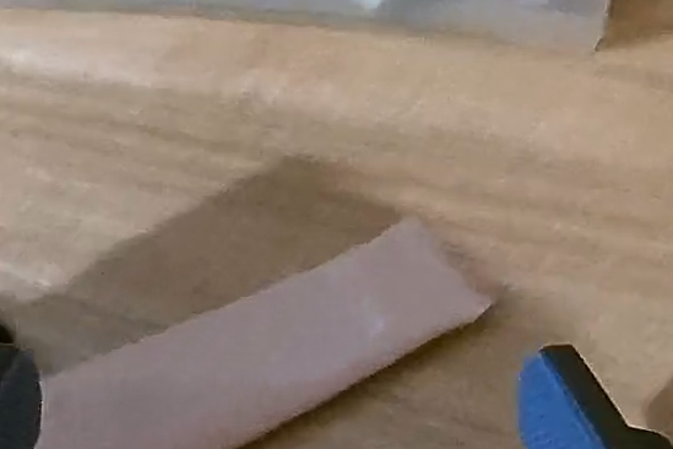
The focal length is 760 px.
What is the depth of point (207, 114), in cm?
21.7
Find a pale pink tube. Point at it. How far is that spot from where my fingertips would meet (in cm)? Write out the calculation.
Where the fingertips would meet: at (280, 374), depth ≈ 12.9 cm
Pale pink tube: at (155, 410), depth ≈ 15.0 cm
Forward = object depth - fingertip depth = 15.0 - 12.9 = 2.1 cm
Right of the fingertips ≈ -2.6 cm
Down from the fingertips ≈ 1.4 cm
Straight-line distance = √(forward² + right² + down²) = √(2.1² + (-2.6)² + 1.4²) = 3.6 cm
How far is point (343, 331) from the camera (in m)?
0.16
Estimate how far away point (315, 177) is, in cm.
19.6
